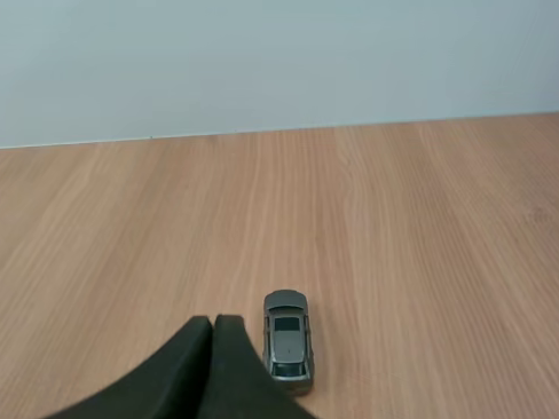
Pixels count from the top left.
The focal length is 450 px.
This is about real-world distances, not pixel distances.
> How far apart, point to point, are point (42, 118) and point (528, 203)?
48.5 cm
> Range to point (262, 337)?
26.4 cm
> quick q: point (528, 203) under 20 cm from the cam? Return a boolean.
False
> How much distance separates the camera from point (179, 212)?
37.4 cm
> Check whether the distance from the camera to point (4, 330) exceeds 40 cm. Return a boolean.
False
